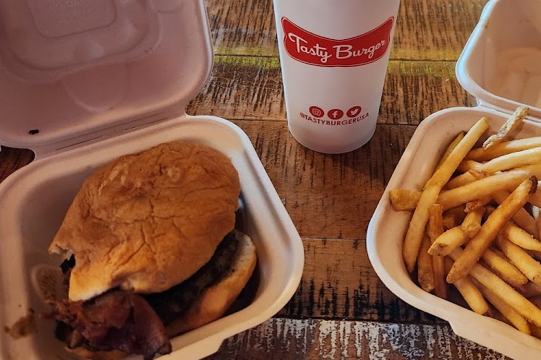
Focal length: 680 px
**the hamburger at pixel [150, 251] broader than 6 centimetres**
yes

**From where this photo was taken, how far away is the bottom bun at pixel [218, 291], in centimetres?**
36.9 centimetres

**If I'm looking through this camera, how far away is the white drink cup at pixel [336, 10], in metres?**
0.397 metres

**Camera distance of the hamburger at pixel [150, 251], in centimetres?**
35.8 centimetres

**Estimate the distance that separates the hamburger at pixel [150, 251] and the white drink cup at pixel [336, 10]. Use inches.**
6.7 inches

